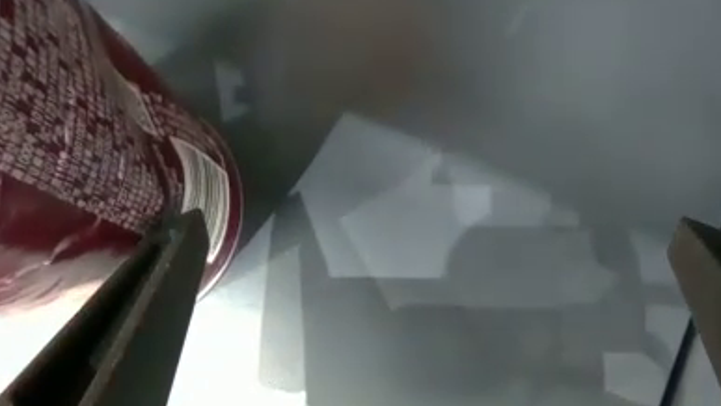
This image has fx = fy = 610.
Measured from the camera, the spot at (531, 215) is 18.5 cm away.
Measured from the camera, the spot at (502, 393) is 17.1 cm away.
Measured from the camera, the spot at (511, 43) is 20.1 cm away.
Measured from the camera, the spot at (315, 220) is 18.9 cm away.
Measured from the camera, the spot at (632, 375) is 17.0 cm away.
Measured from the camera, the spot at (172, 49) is 20.8 cm away.
